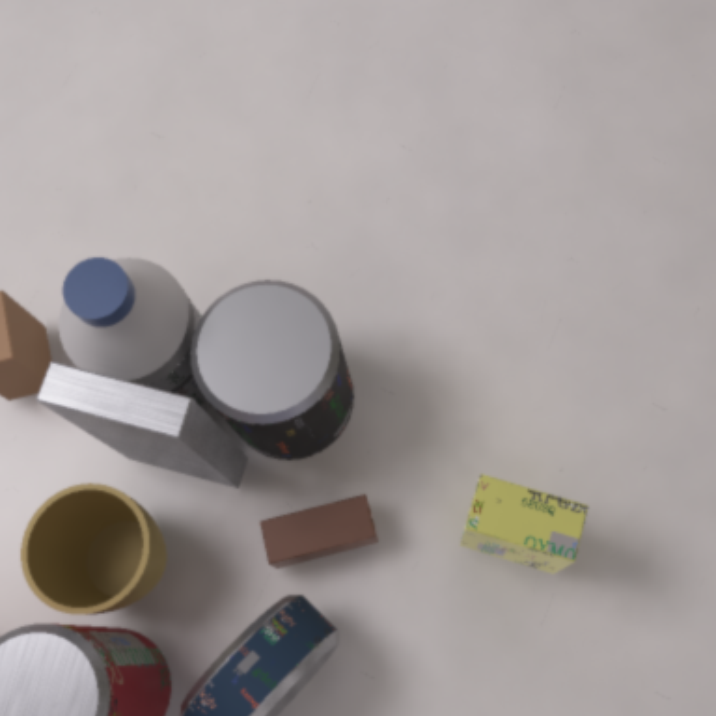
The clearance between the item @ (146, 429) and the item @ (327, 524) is 1.1 in.
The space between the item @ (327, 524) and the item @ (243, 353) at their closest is 1.3 in.
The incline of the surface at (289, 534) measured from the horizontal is 0°.
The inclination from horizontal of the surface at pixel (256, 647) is 17°.
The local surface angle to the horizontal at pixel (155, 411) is 0°.
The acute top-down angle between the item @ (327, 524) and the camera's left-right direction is 13°.
